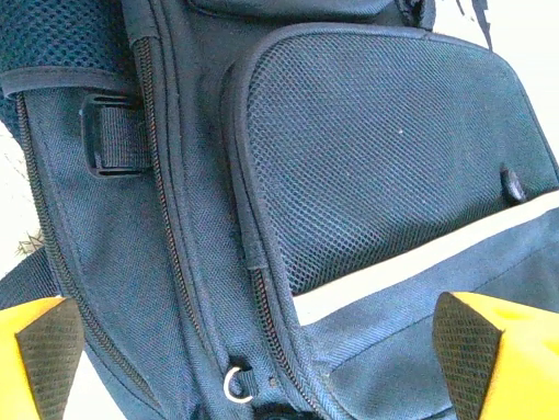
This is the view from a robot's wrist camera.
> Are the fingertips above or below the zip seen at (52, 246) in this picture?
below
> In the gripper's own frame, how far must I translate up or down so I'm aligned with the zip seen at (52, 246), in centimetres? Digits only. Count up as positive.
-3
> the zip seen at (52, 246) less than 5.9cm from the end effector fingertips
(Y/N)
N
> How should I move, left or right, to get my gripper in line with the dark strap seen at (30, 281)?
left
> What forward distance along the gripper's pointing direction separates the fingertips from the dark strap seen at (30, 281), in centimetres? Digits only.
8
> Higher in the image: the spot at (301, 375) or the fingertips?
the fingertips
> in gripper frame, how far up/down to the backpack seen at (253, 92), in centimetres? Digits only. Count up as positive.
3
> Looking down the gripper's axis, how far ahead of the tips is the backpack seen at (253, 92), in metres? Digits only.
0.07
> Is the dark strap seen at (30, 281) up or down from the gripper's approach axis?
down
